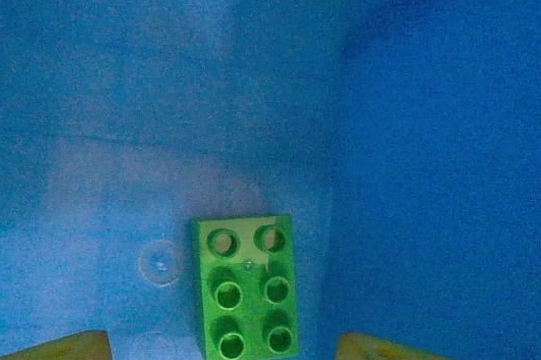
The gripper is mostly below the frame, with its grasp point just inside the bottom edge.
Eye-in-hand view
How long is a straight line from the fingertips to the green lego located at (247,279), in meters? 0.040 meters.
